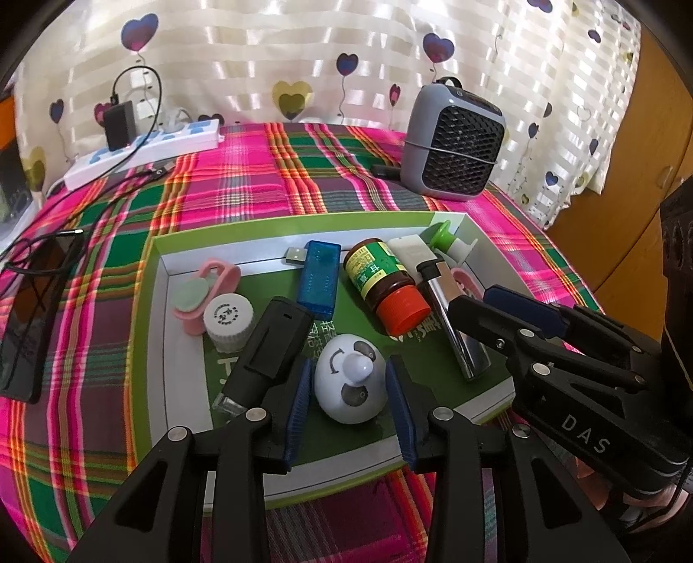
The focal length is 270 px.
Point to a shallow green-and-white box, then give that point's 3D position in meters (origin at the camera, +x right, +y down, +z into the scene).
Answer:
(160,329), at (-0.105, 0.020, 0.124)

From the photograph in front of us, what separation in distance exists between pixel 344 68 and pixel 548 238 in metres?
0.42

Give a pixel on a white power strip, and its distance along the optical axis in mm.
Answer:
(145, 150), 238 mm

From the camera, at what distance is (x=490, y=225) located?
279 mm

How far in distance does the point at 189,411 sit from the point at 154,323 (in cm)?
5.1

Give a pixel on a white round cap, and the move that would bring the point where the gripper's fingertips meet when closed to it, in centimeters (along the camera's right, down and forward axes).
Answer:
(228, 314), offset (-5.9, -2.5, -0.5)

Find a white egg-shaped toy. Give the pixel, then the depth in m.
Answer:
[351,386], 0.112 m

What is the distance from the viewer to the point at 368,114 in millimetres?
415

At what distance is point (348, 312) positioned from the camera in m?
0.16

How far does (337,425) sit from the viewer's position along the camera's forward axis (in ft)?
0.39

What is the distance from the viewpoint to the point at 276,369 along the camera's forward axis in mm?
110

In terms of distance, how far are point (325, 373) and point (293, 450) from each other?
0.04 metres

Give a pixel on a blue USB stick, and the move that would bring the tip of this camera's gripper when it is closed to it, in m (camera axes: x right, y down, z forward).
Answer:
[318, 277], offset (-0.015, -0.044, 0.023)

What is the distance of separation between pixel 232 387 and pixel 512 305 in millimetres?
155

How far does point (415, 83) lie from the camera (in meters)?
0.38

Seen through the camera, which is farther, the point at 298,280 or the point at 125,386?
the point at 298,280

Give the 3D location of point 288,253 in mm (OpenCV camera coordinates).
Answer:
(-37, -27, 169)

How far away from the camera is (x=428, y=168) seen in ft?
0.80

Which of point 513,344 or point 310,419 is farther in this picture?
point 310,419

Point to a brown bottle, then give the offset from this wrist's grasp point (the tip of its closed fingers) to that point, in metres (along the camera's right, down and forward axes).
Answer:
(381,277), offset (0.020, -0.044, 0.015)

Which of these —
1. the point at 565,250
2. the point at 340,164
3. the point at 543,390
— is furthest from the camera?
the point at 565,250

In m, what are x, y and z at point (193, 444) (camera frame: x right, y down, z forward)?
(-0.046, 0.045, 0.062)

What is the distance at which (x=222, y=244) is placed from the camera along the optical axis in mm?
151
